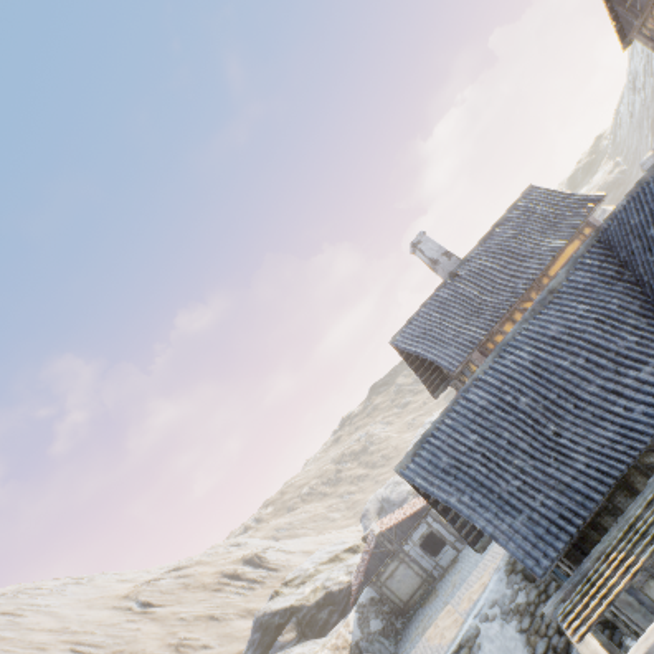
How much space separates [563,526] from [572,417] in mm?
2404

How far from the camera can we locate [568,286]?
40.6 feet

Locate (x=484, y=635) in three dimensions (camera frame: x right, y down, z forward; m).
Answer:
(3.54, 6.90, 10.91)

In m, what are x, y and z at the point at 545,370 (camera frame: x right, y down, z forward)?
(4.83, 1.00, 11.19)

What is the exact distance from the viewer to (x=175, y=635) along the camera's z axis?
6135 centimetres

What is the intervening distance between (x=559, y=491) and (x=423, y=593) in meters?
23.8

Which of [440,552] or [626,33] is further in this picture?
[440,552]

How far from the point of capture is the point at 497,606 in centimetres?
1122

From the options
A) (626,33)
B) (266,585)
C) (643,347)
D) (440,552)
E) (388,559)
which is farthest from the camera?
(266,585)

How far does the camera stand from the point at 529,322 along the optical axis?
12.3 meters

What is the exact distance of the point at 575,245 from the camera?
21.5m

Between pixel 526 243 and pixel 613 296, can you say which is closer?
pixel 613 296

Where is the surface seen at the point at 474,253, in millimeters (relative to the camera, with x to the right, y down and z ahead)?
(6767, -3188, 23782)

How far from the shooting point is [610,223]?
12.3m

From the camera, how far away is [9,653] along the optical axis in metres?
64.1

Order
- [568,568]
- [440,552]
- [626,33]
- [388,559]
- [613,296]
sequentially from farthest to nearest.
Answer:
1. [440,552]
2. [388,559]
3. [626,33]
4. [613,296]
5. [568,568]

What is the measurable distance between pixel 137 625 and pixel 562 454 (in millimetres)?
72406

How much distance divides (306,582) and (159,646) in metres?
28.4

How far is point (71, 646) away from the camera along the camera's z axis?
6337cm

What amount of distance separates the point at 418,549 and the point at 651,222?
2518cm

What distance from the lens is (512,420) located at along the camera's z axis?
1078 centimetres

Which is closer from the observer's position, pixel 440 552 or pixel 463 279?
pixel 463 279

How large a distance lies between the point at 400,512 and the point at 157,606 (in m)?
50.0
